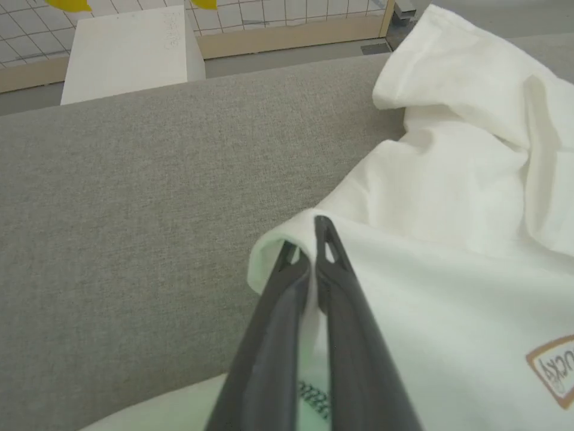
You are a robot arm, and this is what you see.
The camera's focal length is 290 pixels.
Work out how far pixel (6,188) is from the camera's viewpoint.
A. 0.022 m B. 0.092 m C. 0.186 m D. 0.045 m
C
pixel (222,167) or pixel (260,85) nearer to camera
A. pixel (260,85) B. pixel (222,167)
B
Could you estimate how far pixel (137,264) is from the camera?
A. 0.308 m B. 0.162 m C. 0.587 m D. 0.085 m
B
